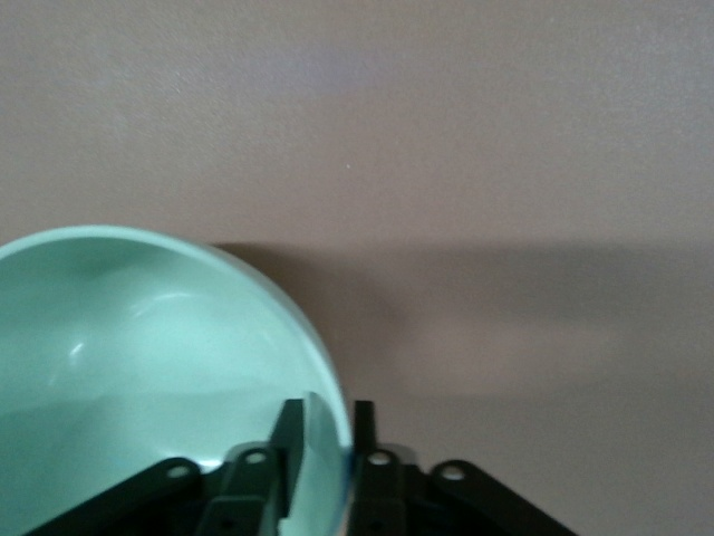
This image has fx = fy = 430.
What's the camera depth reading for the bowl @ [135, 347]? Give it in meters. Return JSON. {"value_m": 0.165}
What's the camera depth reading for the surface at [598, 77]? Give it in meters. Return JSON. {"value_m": 0.155}
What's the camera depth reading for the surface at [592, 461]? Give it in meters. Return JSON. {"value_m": 0.183}
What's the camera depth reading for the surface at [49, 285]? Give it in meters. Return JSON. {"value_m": 0.137}
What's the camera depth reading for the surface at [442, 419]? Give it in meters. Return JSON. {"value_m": 0.183}
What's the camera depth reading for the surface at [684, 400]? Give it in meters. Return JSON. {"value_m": 0.176}
